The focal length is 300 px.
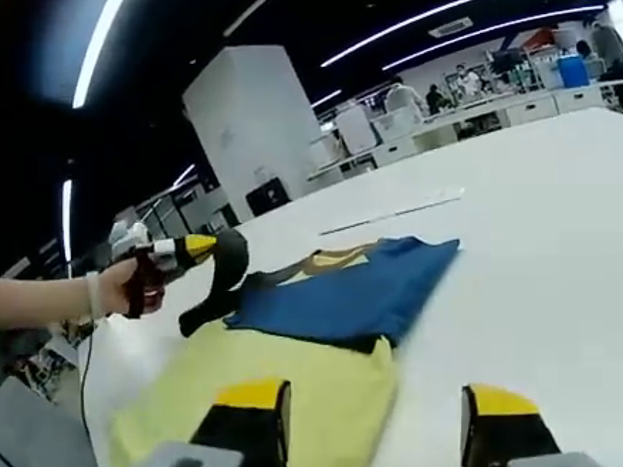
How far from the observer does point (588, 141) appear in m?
0.359

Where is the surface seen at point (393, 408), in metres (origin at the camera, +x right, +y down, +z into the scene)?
(0.045, 0.104, 0.151)

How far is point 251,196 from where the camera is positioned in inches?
118.34

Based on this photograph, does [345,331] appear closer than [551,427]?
No

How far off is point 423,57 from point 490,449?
6.561m

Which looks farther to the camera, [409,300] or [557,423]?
[409,300]

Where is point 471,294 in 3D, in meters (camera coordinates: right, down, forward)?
(0.125, 0.049, 0.208)

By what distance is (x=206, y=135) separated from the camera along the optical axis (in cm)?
329.7

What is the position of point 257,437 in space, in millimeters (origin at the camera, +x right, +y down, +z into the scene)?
(-18, 56, 69)

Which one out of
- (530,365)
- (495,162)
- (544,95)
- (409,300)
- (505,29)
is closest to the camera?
(530,365)

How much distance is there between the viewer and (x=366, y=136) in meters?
2.431

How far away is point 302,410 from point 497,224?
0.272 meters

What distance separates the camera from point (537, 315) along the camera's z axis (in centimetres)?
14.8

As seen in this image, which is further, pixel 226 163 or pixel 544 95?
pixel 226 163

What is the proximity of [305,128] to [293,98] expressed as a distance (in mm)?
413

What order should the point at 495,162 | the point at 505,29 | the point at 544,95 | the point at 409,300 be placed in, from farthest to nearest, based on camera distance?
the point at 505,29
the point at 544,95
the point at 495,162
the point at 409,300

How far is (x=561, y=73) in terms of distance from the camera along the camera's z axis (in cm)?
146.1

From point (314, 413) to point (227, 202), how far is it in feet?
12.151

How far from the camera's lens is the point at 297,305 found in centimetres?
34.0

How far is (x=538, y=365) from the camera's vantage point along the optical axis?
0.383 feet

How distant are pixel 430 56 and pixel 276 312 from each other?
251.47 inches

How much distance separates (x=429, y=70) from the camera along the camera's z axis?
5183 millimetres

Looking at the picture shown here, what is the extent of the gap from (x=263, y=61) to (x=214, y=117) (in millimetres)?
843
